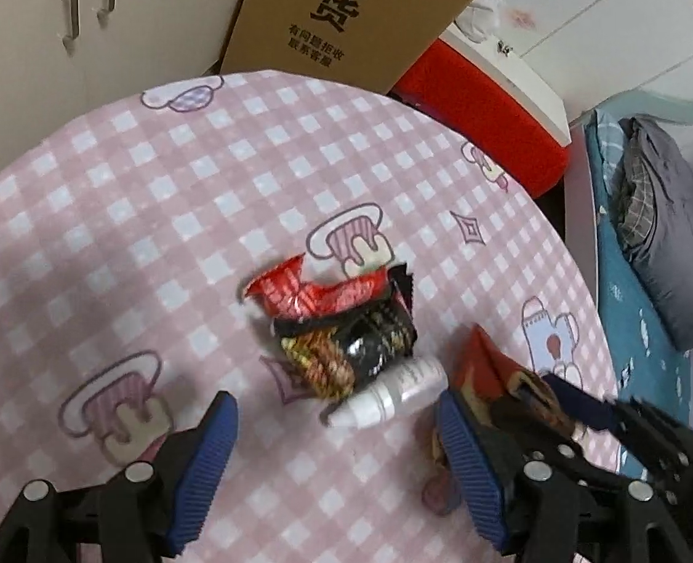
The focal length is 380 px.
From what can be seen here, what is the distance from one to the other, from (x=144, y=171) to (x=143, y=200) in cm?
1.7

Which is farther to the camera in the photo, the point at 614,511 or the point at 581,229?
the point at 581,229

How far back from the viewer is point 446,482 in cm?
19.1

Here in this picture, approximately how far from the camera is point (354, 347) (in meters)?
0.172

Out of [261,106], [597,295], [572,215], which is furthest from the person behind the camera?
[572,215]

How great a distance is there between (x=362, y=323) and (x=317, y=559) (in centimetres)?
12.0

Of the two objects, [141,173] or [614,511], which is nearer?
[614,511]

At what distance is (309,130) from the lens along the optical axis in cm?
21.4

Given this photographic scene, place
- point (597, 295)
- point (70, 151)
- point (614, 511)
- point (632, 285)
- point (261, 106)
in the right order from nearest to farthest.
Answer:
point (614, 511), point (70, 151), point (261, 106), point (597, 295), point (632, 285)

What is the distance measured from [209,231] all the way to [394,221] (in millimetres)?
108

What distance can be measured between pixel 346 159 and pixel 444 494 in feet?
0.676

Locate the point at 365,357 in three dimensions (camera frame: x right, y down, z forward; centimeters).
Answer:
(0.9, 3.5, 17.3)

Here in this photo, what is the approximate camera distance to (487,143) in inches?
50.84

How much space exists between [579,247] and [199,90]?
4.071ft

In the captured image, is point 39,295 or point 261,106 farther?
point 261,106

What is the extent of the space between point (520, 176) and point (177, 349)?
1.505 m

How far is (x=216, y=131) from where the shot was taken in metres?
0.187

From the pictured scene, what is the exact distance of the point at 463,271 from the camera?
0.784 ft

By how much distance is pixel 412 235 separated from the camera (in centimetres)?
22.7

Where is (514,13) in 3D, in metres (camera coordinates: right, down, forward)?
(0.649, -1.038, 1.077)

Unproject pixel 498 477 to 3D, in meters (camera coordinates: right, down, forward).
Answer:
(0.035, 0.044, 0.073)

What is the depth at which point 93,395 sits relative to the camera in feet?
0.418

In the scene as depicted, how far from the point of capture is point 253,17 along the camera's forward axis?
30.27 inches
